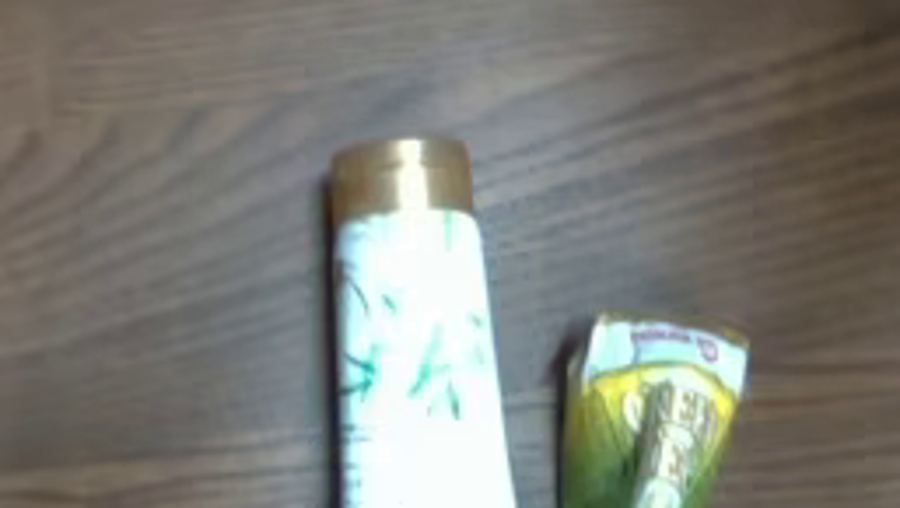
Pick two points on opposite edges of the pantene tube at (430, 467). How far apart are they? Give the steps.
Physical size ≈ 5.3 cm
Edges: (343, 473), (507, 462)
Apparent size = √((507 − 343)² + (473 − 462)²) = 164 px
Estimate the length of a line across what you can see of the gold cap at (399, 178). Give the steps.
Physical size ≈ 4.8 cm
Edges: (329, 184), (472, 172)
Apparent size = √((472 − 329)² + (184 − 172)²) = 144 px
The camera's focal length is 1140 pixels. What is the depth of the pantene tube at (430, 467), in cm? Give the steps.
Depth = focal length × physical size ÷ apparent size = 1140 × 5.3 ÷ 164 = 36.8 cm
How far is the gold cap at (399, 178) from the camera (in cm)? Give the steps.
Depth = focal length × physical size ÷ apparent size = 1140 × 4.8 ÷ 144 = 38.0 cm
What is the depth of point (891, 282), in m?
0.42
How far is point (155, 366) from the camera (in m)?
0.41
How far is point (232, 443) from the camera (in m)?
0.41
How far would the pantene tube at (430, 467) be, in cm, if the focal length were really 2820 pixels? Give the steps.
Depth = focal length × physical size ÷ apparent size = 2820 × 5.3 ÷ 164 = 91.1 cm
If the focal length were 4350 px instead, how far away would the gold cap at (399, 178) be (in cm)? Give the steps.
Depth = focal length × physical size ÷ apparent size = 4350 × 4.8 ÷ 144 = 145.0 cm
